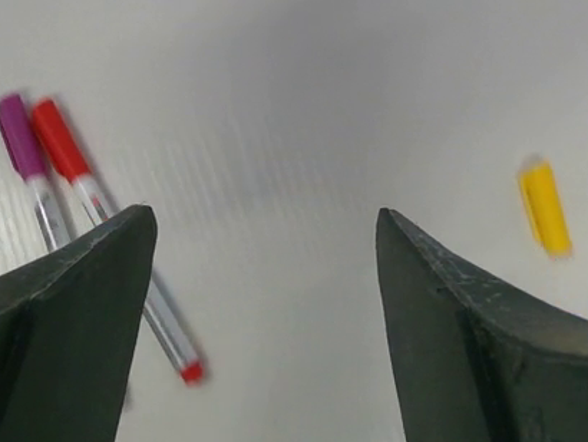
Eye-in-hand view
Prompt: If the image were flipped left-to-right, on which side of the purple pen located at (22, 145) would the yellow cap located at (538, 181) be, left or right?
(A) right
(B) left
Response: B

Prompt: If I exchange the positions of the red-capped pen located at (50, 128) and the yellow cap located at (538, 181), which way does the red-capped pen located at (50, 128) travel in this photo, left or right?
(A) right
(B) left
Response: A

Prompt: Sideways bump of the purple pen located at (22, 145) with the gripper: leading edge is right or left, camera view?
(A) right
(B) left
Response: B

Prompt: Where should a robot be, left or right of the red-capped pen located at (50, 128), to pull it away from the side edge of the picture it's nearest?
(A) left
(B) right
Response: B

